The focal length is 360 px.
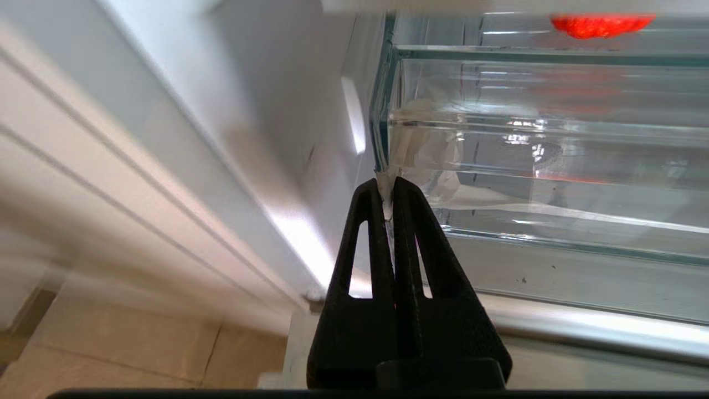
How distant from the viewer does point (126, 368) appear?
0.994 m

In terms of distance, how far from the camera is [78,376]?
39.18 inches

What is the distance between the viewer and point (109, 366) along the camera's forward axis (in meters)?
1.006

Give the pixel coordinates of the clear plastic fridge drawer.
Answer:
(548, 138)

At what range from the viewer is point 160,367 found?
0.978 meters

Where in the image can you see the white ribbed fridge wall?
(111, 183)
